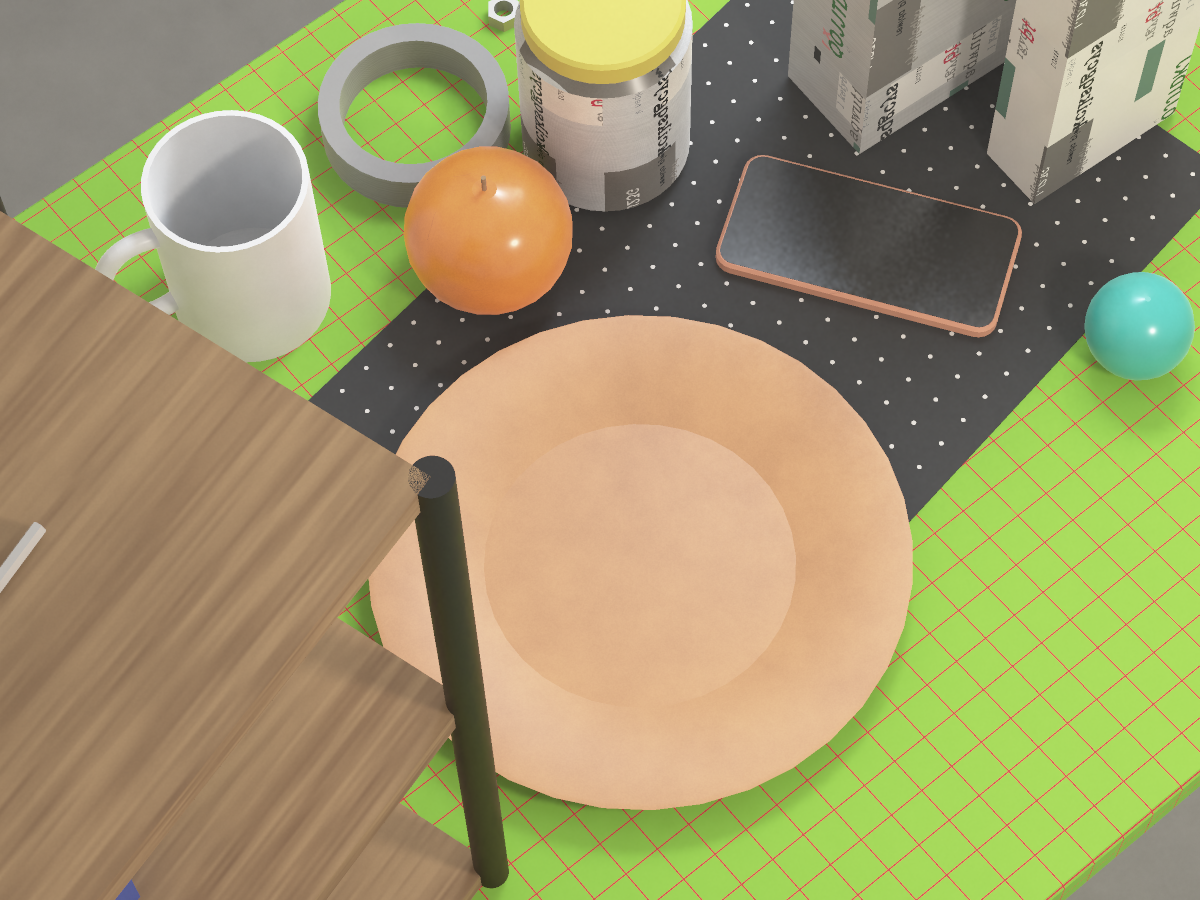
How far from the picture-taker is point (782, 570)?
53.02 inches

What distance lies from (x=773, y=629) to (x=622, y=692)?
0.08m

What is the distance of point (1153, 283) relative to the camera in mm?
1362

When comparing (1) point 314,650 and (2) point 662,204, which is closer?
(1) point 314,650

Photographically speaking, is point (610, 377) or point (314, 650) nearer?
point (314, 650)

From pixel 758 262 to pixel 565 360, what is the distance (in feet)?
0.37

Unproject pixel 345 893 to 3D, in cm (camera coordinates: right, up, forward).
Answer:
(-11.4, -19.9, 126.8)

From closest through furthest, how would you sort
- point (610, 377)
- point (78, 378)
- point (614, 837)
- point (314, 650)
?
point (78, 378) < point (314, 650) < point (614, 837) < point (610, 377)

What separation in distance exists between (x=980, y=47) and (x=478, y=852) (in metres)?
0.50

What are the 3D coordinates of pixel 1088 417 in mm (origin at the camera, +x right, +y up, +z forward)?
(240, 16, 1387)

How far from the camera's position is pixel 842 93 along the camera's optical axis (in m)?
1.43

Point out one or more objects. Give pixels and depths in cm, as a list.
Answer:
- phone (869, 245): 142.3 cm

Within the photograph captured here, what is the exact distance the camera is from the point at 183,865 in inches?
42.23

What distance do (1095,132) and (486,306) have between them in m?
0.32

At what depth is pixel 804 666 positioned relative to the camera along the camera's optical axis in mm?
1317

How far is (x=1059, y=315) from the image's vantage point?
4.635 ft

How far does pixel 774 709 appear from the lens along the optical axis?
1.31 meters

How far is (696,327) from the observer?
139.5cm
